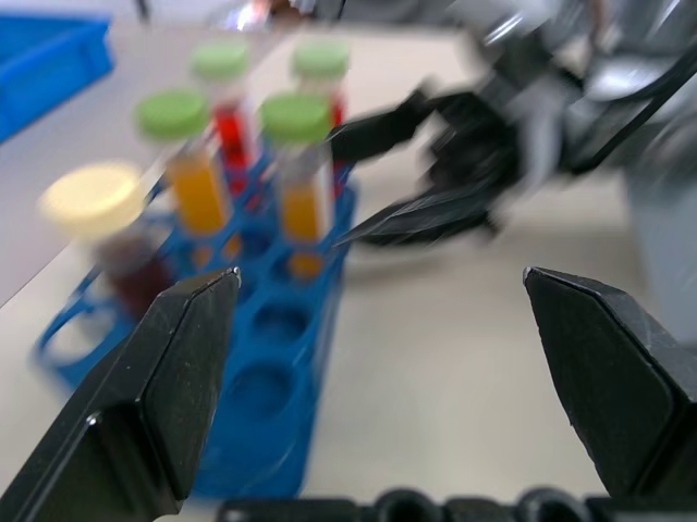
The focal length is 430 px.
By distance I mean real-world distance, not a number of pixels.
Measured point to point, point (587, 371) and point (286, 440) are 4.8 inches apart.
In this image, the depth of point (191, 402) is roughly 2.8 inches.
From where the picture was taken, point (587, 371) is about 3.1 inches away.
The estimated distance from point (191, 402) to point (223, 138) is 9.4 inches.
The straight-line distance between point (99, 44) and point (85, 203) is 18.0 inches.
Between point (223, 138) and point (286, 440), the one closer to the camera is point (286, 440).
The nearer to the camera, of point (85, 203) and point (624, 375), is point (624, 375).
